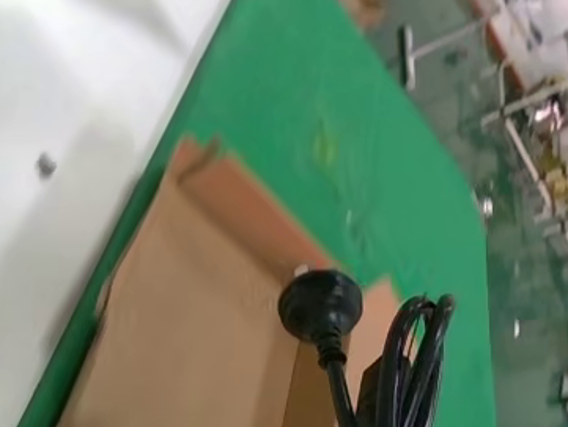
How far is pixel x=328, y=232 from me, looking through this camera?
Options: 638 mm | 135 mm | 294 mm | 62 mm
638 mm
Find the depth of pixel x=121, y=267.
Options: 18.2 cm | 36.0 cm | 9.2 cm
36.0 cm
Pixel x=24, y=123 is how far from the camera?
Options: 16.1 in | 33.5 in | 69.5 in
16.1 in
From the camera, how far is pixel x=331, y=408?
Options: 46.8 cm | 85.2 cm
46.8 cm
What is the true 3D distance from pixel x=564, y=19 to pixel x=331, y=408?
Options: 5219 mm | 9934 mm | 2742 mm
5219 mm
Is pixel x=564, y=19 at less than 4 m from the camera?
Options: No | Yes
No
